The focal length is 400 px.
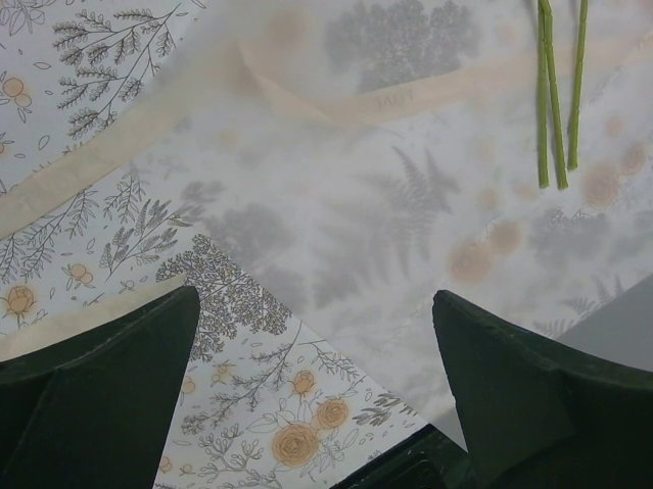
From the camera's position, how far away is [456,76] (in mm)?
327

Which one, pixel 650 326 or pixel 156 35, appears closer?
pixel 156 35

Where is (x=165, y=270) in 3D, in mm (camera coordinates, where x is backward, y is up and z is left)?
(-298, -19, 122)

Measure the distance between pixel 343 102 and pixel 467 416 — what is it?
253mm

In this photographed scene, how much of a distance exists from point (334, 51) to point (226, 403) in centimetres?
29.0

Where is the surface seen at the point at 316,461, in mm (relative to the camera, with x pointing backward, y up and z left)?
(-344, -189, 9)

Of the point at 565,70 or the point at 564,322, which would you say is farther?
the point at 564,322

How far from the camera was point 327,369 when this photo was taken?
335 millimetres

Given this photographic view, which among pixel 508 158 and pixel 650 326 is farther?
pixel 650 326

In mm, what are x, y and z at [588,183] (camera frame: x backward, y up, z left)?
(-365, 56, -237)

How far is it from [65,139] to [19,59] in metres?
0.057

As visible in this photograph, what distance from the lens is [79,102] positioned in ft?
0.896

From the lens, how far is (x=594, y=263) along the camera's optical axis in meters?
0.377

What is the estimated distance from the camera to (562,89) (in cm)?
34.9

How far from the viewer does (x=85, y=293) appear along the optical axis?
0.288 m

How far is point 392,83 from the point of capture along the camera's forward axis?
31.7 centimetres

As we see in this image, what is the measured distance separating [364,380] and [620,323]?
0.263 metres

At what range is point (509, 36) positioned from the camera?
0.333 meters

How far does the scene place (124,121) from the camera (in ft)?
0.920

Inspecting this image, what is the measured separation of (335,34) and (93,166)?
203mm

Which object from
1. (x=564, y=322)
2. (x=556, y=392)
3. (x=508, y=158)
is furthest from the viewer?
(x=564, y=322)

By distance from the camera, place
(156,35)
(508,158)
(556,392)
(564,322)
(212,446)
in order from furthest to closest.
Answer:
1. (564,322)
2. (508,158)
3. (212,446)
4. (156,35)
5. (556,392)

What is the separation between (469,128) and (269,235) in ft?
0.616
